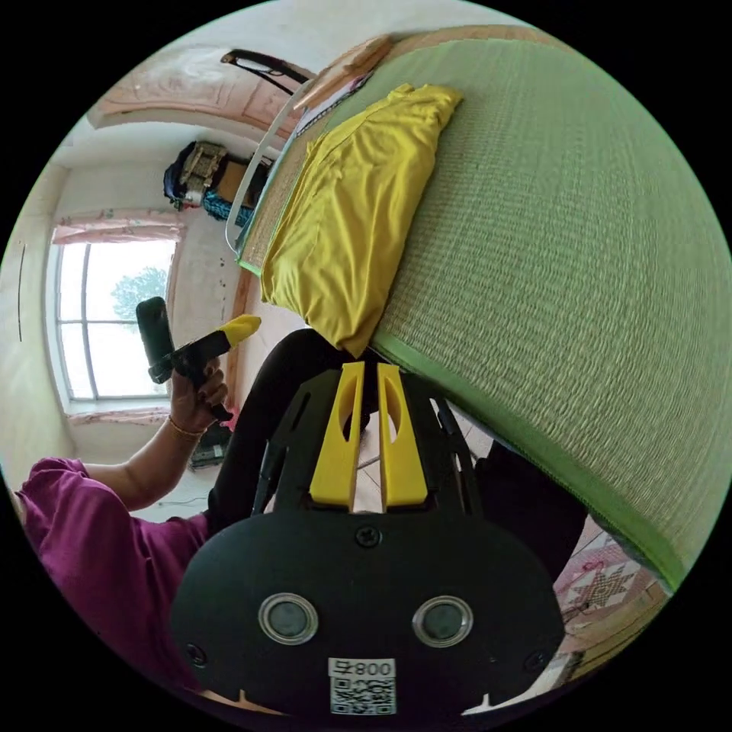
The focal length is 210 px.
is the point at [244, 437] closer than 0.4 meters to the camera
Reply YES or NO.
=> YES
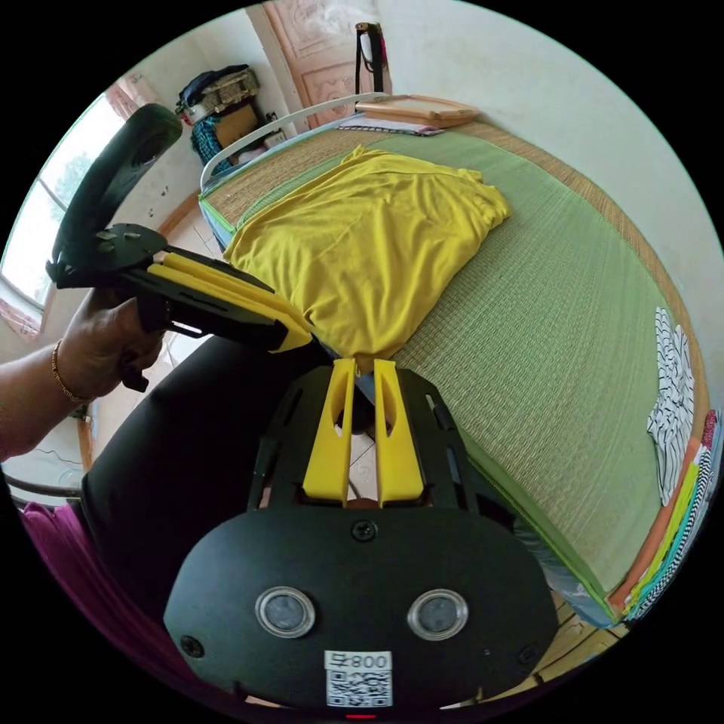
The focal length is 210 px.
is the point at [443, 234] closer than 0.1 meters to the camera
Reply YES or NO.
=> NO
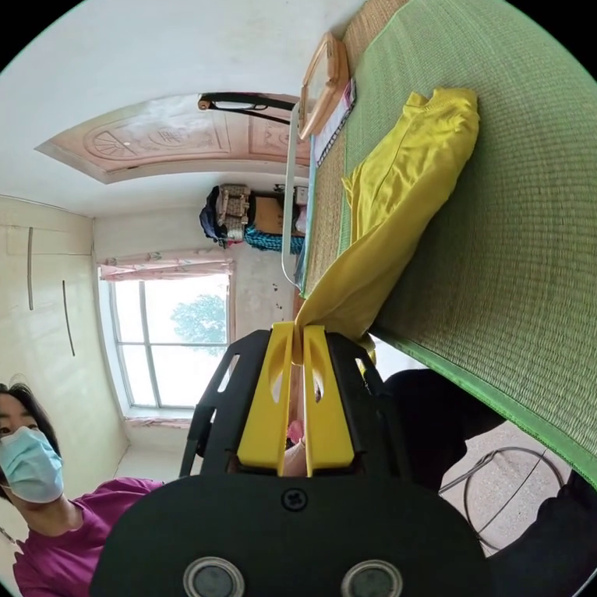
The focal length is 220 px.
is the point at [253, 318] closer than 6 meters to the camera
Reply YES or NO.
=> YES
